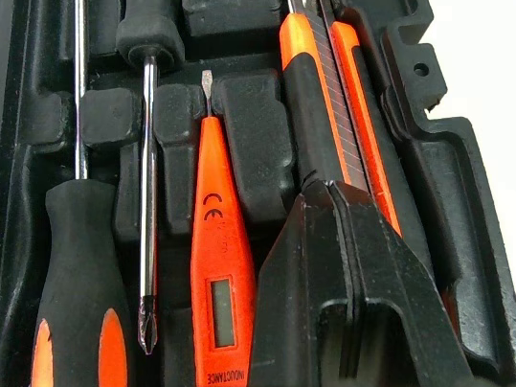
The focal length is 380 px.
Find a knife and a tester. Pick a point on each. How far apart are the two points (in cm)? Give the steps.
Knife: pixel (327, 99), depth ≈ 11.8 cm
Tester: pixel (220, 271), depth ≈ 10.1 cm
Difference in the image plane ≈ 5.8 cm
Depth difference = 11.8 − 10.1 = 1.7 cm
Total distance = √(difference in the image plane² + depth difference²) = √(5.8² + 1.7²) = 6.0 cm
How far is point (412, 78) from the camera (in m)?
0.116
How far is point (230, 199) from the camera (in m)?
0.109
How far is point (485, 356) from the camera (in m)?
0.095
